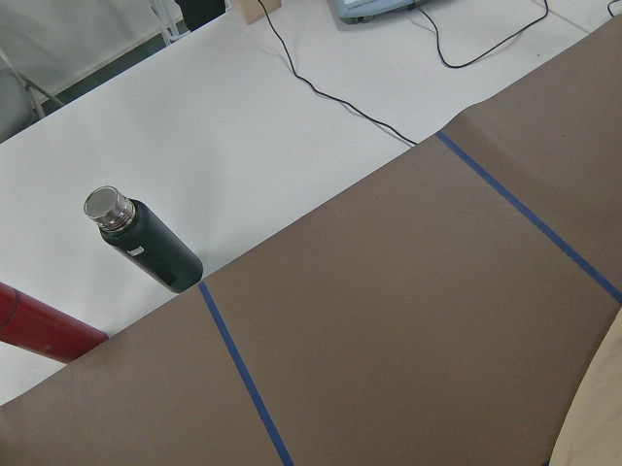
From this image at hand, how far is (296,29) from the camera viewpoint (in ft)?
3.298

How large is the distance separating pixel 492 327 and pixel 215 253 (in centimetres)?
45.1

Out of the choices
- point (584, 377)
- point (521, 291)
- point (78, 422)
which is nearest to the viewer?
point (584, 377)

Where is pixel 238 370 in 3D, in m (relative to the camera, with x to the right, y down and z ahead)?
(-0.089, 0.164, 0.551)

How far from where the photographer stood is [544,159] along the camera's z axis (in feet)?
1.961

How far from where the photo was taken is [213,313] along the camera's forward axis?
0.596m

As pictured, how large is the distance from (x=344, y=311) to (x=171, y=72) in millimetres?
751

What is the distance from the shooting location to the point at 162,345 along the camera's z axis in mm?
589

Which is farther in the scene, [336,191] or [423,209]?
[336,191]

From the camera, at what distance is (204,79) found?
38.97 inches

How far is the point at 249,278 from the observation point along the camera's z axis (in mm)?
608

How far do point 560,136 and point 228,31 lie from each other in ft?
2.530

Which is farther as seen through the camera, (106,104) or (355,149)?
(106,104)

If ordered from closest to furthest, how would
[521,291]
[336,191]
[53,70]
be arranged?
[521,291] < [336,191] < [53,70]

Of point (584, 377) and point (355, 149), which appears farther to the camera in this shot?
point (355, 149)

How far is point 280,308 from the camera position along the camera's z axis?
577 millimetres

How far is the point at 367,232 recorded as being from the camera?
0.602 metres

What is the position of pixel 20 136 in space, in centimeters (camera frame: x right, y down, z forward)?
(-66.5, -22.8, 103.1)

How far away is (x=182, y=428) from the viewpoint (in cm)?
53.2

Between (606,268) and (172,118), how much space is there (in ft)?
2.677

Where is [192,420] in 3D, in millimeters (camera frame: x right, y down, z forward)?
(-140, 219, 533)

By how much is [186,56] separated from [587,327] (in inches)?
37.68

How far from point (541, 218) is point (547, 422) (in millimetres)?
239
